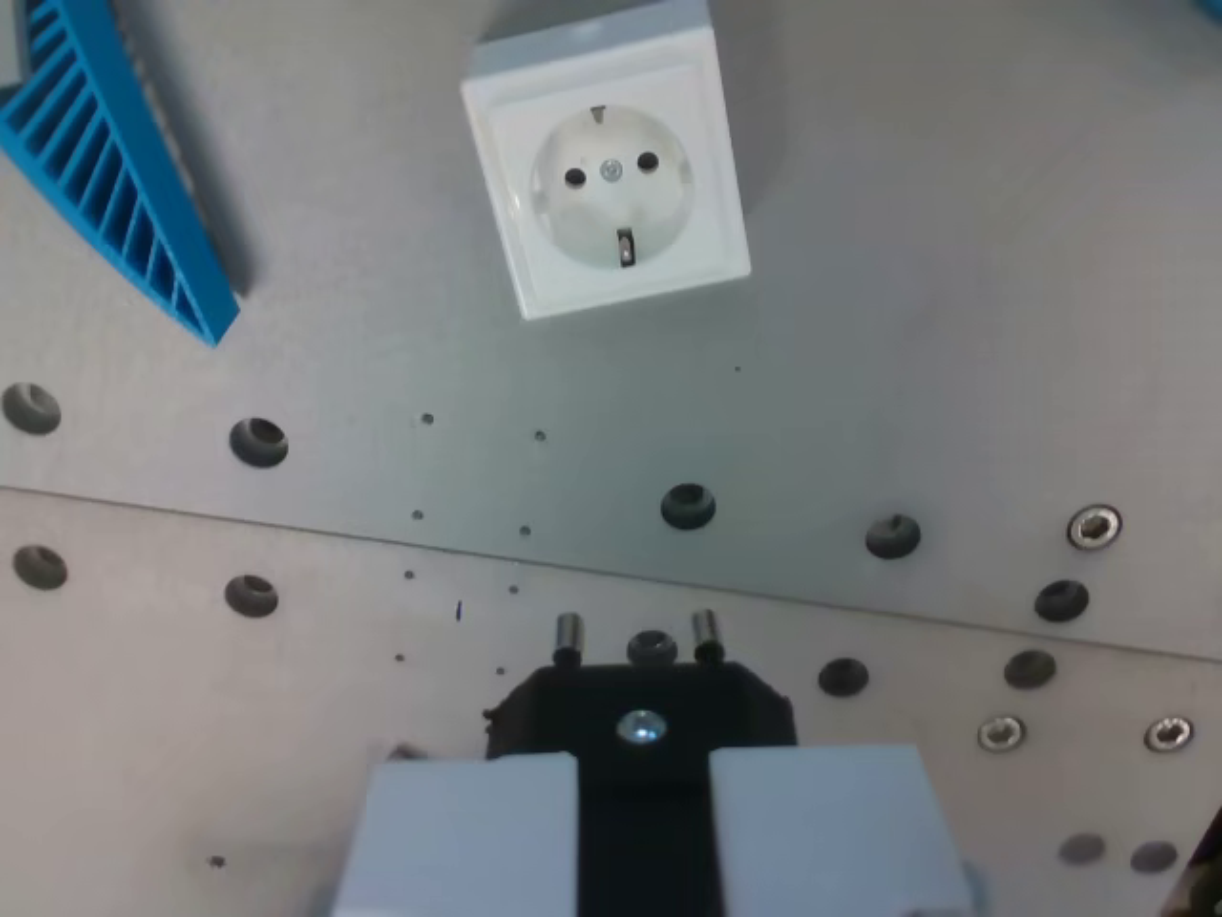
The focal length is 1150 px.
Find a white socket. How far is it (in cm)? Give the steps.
Location: (600, 128)
Endpoints: (489, 188), (729, 132)
Size in pixels = √((729 - 489)² + (188 - 132)²) = 246 px
Physical size ≈ 5.9 cm
Depth = focal length × physical size / size in pixels = 1150 × 5.9 / 246 = 27.6 cm
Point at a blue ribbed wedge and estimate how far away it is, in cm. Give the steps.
Location: (79, 128)
Endpoints: (52, 202), (168, 152)
Size in pixels = √((168 - 52)² + (202 - 152)²) = 126 px
Physical size ≈ 3.2 cm
Depth = focal length × physical size / size in pixels = 1150 × 3.2 / 126 = 29.2 cm
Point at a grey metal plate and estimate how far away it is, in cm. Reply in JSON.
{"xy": [969, 335], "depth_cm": 35.6}
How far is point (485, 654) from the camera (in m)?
0.414
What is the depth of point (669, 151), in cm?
29.0
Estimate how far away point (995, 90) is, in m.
0.321
